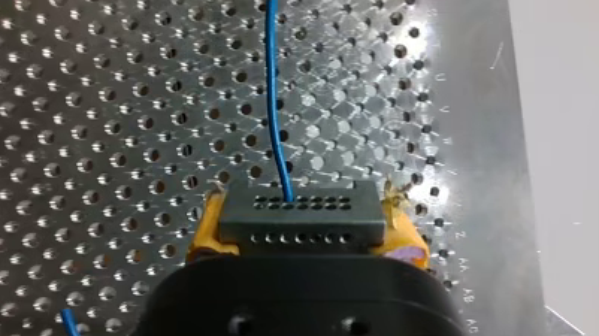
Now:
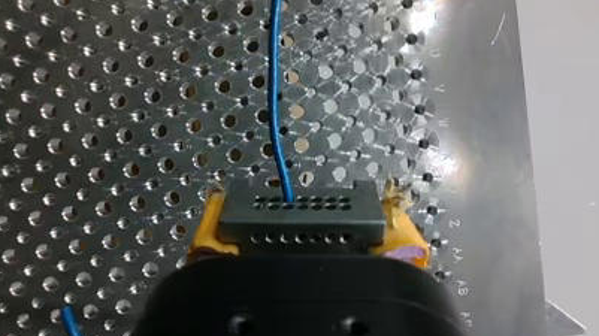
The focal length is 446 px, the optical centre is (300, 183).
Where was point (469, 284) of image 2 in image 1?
[475, 292]
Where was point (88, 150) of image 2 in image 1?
[118, 167]
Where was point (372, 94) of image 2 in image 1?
[382, 115]
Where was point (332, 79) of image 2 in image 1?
[346, 102]
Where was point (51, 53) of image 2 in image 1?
[84, 77]
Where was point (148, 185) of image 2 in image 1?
[173, 200]
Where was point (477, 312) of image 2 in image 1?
[482, 320]
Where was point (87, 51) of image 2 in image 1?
[118, 75]
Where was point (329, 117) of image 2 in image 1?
[343, 136]
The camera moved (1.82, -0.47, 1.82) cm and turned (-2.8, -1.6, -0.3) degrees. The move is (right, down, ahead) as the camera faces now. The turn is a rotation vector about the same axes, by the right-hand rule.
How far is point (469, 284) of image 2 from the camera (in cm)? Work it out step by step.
In image 1: (475, 292)
Lens distortion: small
Without the rotation = (475, 292) rotated by (2.8, 1.6, 0.3) degrees = (487, 271)
Parallax in x = 487 − 469 = 18 px
Pixels from centre = 487 − 300 = 187 px
Depth = (focal length × move right − pixels from centre × move ahead) ÷ parallax = (446 × 1.82 − 187 × 1.82) ÷ 18 = (811.72 − 340.34) ÷ 18 = 471.38 ÷ 18 = 26.2 cm
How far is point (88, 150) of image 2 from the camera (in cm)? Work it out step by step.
In image 1: (118, 167)
Lens distortion: small
Without the rotation = (118, 167) rotated by (2.8, 1.6, 0.3) degrees = (132, 144)
Parallax in x = 132 − 88 = 44 px
Pixels from centre = 132 − 300 = -168 px
Depth = (focal length × move right − pixels from centre × move ahead) ÷ parallax = (446 × 1.82 − (-168) × 1.82) ÷ 44 = (811.72 − (-305.76)) ÷ 44 = 1117.48 ÷ 44 = 25.4 cm
